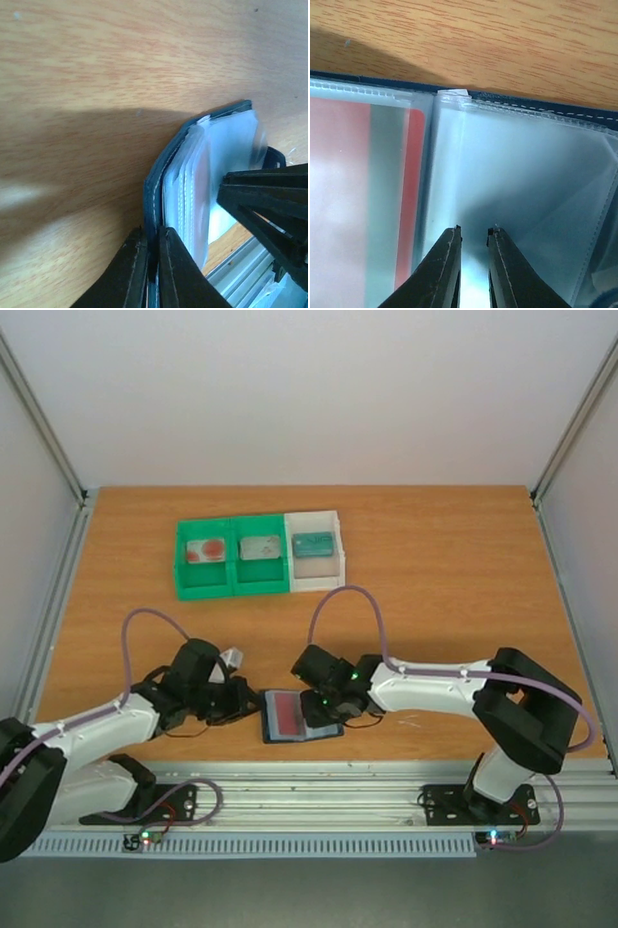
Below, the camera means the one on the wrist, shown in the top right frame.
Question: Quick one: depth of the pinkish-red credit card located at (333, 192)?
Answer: 93 mm or so.

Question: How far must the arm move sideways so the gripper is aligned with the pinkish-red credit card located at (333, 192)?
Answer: Something like 53 mm left.

